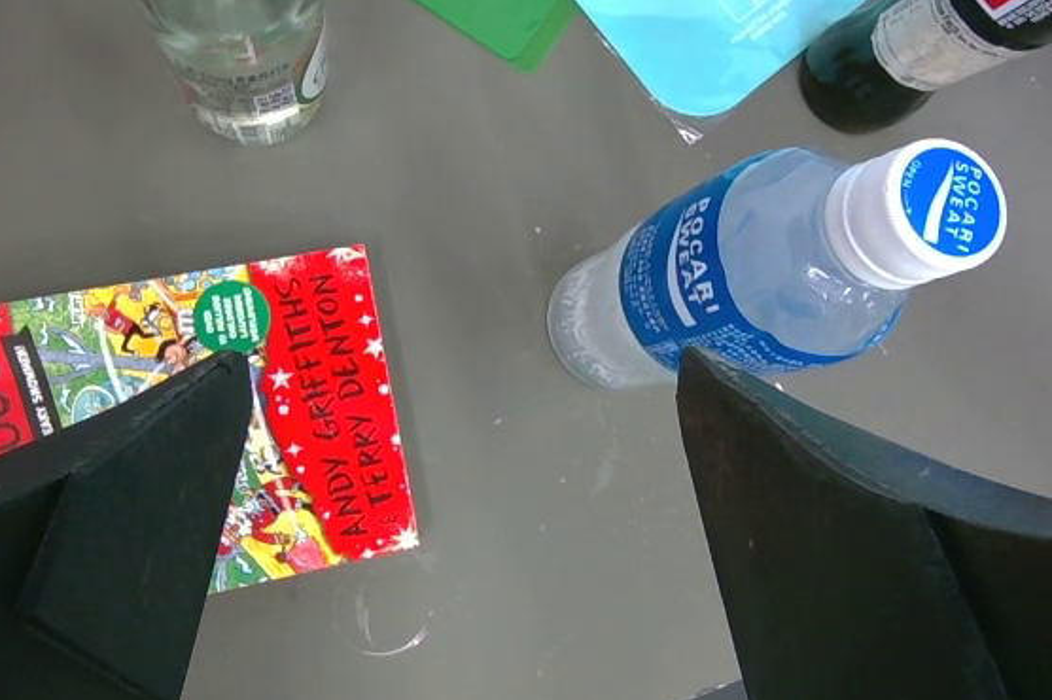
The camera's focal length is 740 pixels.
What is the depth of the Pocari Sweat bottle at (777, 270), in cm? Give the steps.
Actual size ≈ 5.9 cm
Edges: (759, 156), (794, 368)
Size in the image = √((794 - 759)² + (368 - 156)²) = 215 px
Depth = focal length × actual size / size in the image = 740 × 5.9 / 215 = 20.3 cm
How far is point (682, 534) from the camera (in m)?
0.34
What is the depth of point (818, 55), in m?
0.38
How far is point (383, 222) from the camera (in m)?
0.35
